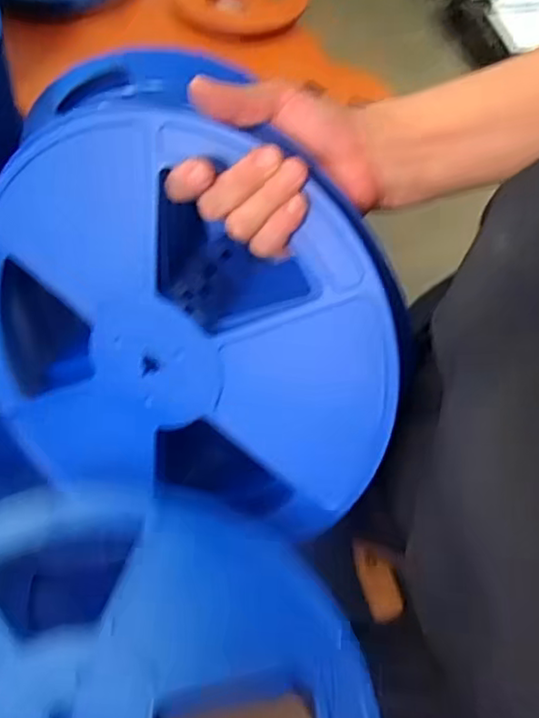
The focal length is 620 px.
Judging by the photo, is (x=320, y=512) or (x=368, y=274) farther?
(x=320, y=512)

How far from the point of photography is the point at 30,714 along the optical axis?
0.316 meters

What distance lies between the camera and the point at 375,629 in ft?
1.371

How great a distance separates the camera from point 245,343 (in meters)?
0.401

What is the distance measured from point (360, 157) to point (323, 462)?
0.631 feet

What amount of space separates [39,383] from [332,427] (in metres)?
0.253

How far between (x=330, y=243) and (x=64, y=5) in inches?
44.27

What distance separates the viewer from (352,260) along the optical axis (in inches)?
14.33

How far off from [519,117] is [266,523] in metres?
0.294

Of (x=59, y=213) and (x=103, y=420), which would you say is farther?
(x=103, y=420)

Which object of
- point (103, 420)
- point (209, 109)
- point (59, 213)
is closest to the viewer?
point (209, 109)

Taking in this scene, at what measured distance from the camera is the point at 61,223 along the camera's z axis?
1.321 ft

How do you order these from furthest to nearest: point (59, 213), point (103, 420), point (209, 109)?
point (103, 420)
point (59, 213)
point (209, 109)

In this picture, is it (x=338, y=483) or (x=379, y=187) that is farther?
(x=338, y=483)

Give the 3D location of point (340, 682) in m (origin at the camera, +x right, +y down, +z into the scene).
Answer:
(0.037, 0.177, 0.347)

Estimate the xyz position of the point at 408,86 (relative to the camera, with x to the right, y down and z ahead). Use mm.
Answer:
(497, -1011, 2448)

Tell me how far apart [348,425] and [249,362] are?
0.075 meters

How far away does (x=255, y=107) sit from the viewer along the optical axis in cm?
35.1

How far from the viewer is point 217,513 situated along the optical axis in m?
0.446

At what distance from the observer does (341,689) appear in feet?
1.128

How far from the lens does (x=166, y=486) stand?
1.485 feet

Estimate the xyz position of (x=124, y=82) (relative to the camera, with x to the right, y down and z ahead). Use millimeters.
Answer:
(-191, -361, 798)

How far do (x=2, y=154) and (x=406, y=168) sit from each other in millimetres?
586
